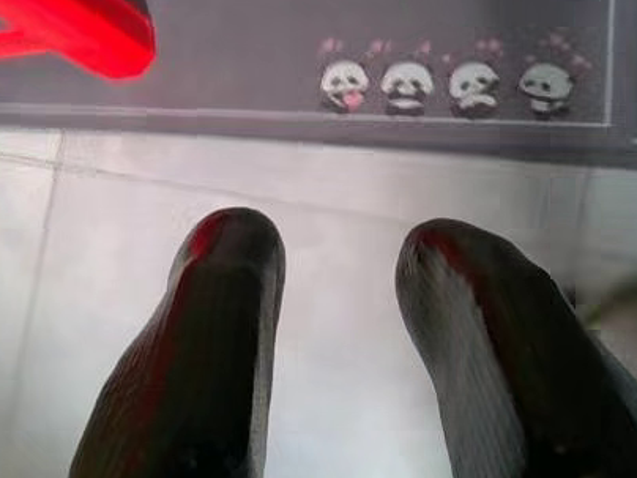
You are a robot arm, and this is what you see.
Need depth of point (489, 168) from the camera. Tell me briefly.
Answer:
About 69.5 centimetres from the camera.
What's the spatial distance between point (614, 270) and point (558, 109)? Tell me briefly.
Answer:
Just about 17.6 centimetres.
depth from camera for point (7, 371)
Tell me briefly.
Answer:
Its depth is about 85.9 centimetres.
